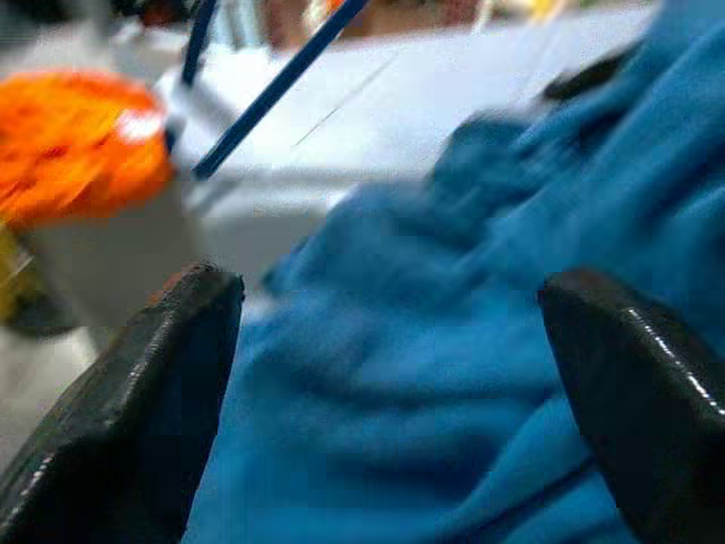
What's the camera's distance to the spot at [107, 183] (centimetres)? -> 52 centimetres
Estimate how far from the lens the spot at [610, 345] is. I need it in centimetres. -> 8 centimetres
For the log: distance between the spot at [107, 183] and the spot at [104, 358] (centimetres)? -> 53 centimetres
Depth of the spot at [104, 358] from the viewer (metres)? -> 0.06 metres
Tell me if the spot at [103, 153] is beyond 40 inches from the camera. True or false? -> false
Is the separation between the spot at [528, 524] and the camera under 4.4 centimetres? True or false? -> false
